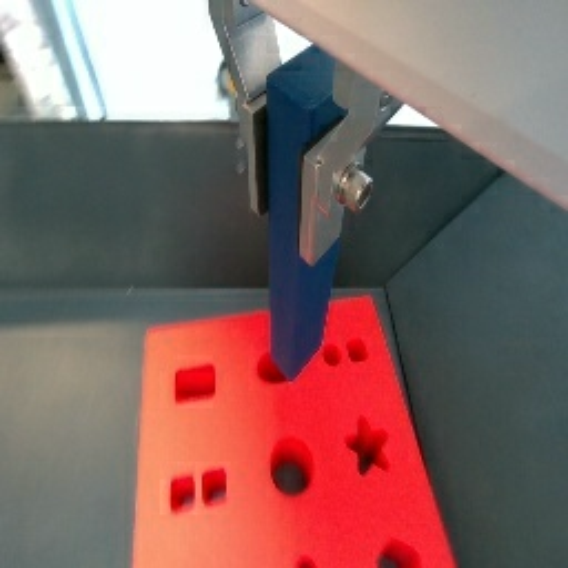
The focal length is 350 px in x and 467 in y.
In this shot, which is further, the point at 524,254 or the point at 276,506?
the point at 524,254

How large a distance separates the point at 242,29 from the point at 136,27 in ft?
1.01

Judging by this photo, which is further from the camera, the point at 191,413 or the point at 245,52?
the point at 191,413

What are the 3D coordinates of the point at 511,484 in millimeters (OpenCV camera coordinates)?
(186, 120, 272)

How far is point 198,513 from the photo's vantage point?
0.26 metres

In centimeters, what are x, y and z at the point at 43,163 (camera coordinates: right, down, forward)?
(-23.2, -9.0, 33.9)

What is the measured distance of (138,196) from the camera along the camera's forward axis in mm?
362

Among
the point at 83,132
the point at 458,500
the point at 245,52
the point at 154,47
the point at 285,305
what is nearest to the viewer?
the point at 245,52

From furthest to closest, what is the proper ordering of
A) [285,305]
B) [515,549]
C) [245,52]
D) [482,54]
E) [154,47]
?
[154,47] > [515,549] > [285,305] > [245,52] > [482,54]

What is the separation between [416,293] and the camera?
1.285ft

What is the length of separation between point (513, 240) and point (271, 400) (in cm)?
25.6

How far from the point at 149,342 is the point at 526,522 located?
32.9 cm

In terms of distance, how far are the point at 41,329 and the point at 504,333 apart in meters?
0.47

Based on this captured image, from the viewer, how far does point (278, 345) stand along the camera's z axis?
0.735ft

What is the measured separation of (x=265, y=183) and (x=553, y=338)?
0.894 ft

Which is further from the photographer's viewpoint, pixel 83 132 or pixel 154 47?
pixel 154 47

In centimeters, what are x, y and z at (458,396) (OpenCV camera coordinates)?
(17.0, 7.9, 32.3)

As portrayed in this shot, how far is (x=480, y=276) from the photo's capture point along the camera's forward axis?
34.2 centimetres

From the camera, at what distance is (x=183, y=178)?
0.36 metres

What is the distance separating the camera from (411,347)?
14.80 inches

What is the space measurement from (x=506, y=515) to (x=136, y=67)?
47.4cm

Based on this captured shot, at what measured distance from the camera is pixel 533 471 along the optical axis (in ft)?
0.87

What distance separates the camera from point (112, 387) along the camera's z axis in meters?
0.36
